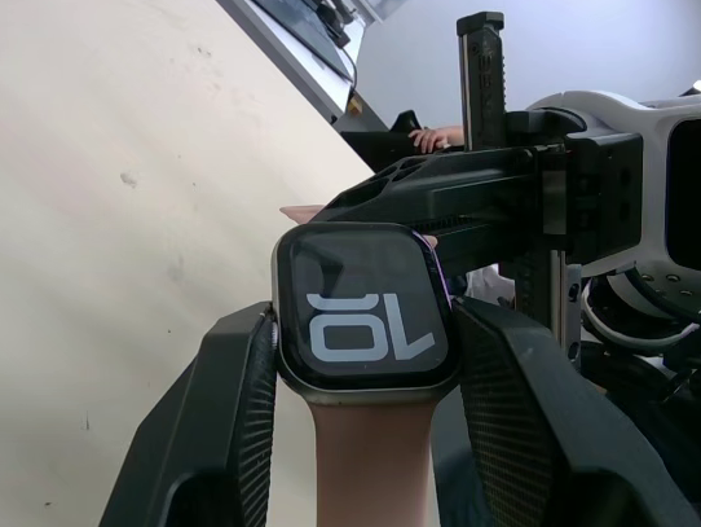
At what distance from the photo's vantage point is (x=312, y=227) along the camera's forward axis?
10.9 cm

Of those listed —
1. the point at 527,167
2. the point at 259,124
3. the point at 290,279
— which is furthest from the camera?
the point at 259,124

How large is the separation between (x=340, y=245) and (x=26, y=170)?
0.171m

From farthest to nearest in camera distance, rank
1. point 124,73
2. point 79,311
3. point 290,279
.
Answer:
point 124,73, point 79,311, point 290,279

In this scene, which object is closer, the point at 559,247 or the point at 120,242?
the point at 559,247

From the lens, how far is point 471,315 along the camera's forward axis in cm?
9.3

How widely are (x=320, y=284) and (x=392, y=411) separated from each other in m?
0.028

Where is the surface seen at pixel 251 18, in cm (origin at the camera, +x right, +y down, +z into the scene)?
(-16.0, -39.3, 80.7)

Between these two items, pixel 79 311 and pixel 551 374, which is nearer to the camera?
pixel 551 374

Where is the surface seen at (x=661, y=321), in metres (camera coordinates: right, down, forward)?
(0.168, 0.031, 0.280)

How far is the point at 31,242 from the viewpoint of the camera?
187mm

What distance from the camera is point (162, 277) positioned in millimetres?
235

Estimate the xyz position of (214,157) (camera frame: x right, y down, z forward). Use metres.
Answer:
(-0.094, -0.073, 0.344)

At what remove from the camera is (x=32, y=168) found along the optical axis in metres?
0.210

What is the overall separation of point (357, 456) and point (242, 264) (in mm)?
216

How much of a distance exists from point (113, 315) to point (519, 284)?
0.503 ft

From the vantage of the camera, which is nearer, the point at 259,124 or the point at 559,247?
the point at 559,247

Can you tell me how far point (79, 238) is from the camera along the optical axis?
20.8cm

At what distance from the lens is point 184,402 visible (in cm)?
6.6

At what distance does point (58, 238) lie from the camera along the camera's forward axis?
0.654 ft

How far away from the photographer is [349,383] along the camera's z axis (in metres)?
0.087

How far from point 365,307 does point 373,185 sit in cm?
3.7

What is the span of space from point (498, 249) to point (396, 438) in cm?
7.1
